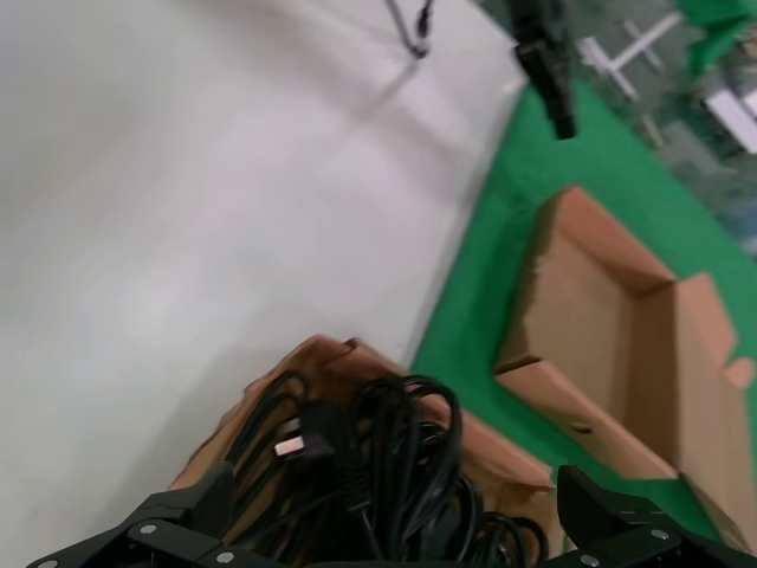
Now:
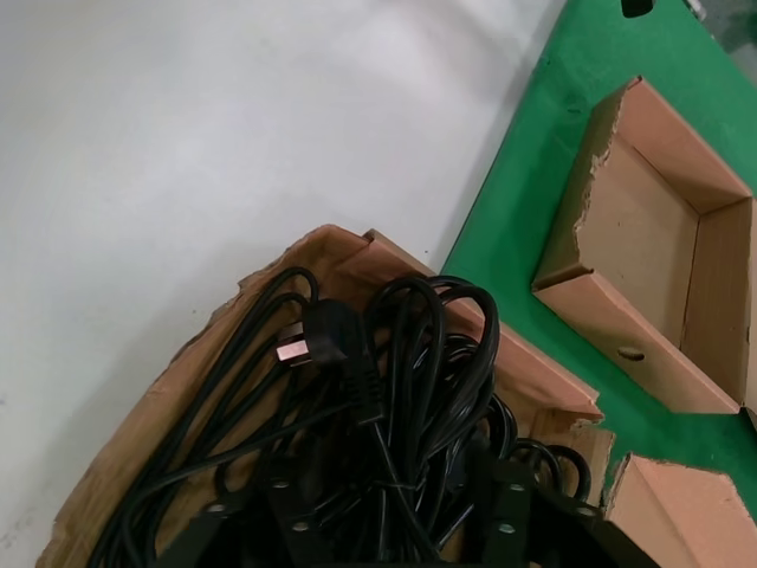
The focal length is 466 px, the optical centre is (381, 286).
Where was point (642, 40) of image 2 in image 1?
[577, 145]
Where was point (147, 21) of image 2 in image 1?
[160, 159]
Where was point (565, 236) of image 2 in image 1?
[517, 327]
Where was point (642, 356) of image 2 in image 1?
[590, 430]
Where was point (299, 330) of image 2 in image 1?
[294, 427]
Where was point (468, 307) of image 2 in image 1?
[436, 400]
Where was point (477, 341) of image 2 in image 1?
[445, 428]
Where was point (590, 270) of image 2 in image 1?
[538, 359]
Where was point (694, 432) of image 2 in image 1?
[643, 496]
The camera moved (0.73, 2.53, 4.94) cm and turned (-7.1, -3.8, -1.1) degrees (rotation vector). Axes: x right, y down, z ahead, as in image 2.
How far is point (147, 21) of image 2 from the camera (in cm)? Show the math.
Match in image 1: (160, 159)
Lens distortion: small
With the camera's turn undone = (160, 159) rotated by (7.1, 3.8, 1.1) degrees = (191, 95)
Disparity in y = 95 − 21 = 74 px
Pixels from centre = 95 − 286 = -191 px
Depth = (focal length × move down − pixels from centre × move ahead) / disparity = (466 × 2.53 − (-191) × 4.94) / 74 = (1178.98 − (-943.54)) / 74 = 2122.52 / 74 = 28.7 cm
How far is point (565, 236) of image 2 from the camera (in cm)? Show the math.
Match in image 1: (517, 327)
Lens distortion: small
With the camera's turn undone = (517, 327) rotated by (7.1, 3.8, 1.1) degrees = (550, 272)
Disparity in y = 272 − 236 = 36 px
Pixels from centre = 272 − 286 = -14 px
Depth = (focal length × move down − pixels from centre × move ahead) / disparity = (466 × 2.53 − (-14) × 4.94) / 36 = (1178.98 − (-69.16)) / 36 = 1248.14 / 36 = 34.7 cm
